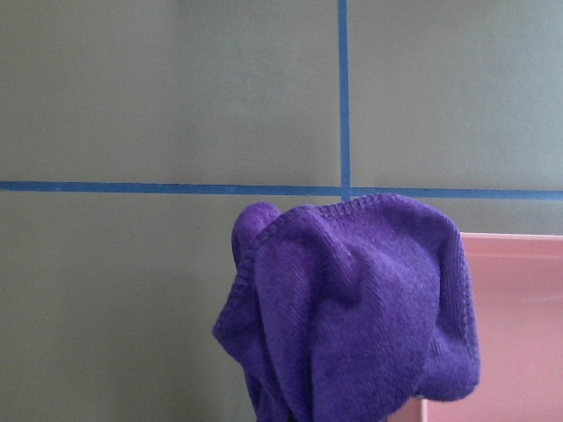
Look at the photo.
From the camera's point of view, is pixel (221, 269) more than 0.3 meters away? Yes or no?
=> Yes
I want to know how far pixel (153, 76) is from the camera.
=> 0.429 meters
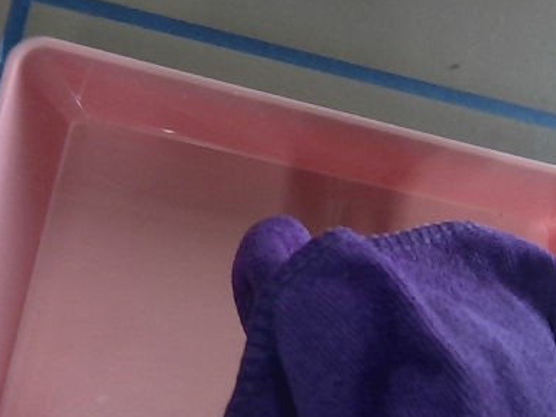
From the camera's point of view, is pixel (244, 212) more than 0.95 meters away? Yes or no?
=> No
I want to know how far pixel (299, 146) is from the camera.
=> 0.364 meters
